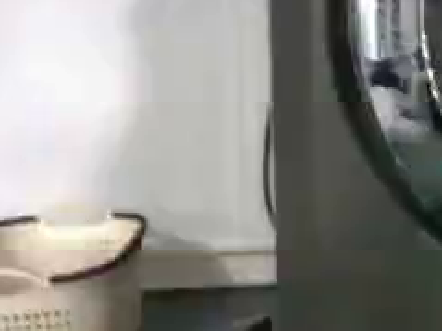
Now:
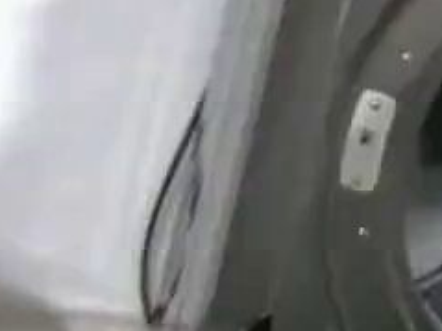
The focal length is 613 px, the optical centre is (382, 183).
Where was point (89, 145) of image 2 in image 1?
[199, 110]
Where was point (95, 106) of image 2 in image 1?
[195, 76]
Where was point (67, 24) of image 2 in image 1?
[159, 13]
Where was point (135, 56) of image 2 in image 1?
[217, 26]
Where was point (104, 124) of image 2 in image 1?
[206, 90]
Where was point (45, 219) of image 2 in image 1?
[179, 178]
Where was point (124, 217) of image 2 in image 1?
[239, 165]
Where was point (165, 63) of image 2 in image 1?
[242, 27]
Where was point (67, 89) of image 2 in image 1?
[171, 67]
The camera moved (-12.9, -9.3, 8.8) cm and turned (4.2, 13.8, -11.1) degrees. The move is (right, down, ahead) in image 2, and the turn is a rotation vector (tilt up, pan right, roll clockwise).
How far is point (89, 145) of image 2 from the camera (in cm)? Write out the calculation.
In image 1: (199, 110)
Lens distortion: small
Corrected for the turn = (199, 110) rotated by (-4.2, -13.8, 11.1) degrees = (41, 98)
Shift in x = 41 - 89 = -48 px
Pixels from centre = 41 - 382 = -341 px
Depth = (focal length · move right - pixels from centre · move ahead) / shift = (613 · (-12.9) - (-341) · 8.8) / (-48) = (-7907.7 - (-3000.8)) / (-48) = -4906.9 / (-48) = 102.2 cm
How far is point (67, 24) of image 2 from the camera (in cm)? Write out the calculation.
In image 1: (159, 13)
Lens distortion: small
Corrected for the turn = (159, 13) rotated by (-4.2, -13.8, 11.1) degrees = (19, -15)
Shift in x = 19 - 67 = -48 px
Pixels from centre = 19 - 382 = -363 px
Depth = (focal length · move right - pixels from centre · move ahead) / shift = (613 · (-12.9) - (-363) · 8.8) / (-48) = (-7907.7 - (-3194.4)) / (-48) = -4713.3 / (-48) = 98.2 cm
